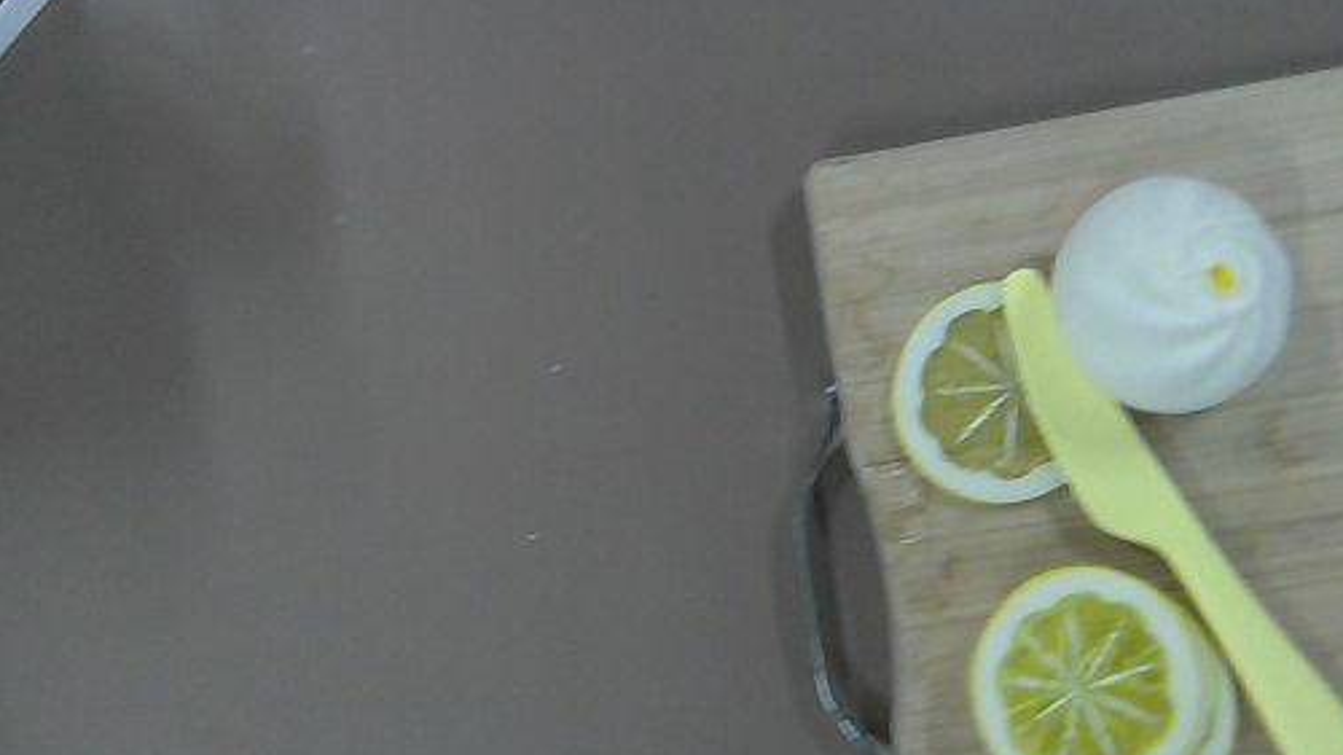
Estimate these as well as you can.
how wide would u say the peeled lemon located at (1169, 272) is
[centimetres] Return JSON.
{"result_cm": 5.7}
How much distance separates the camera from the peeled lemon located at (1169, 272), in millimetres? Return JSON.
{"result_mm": 300}
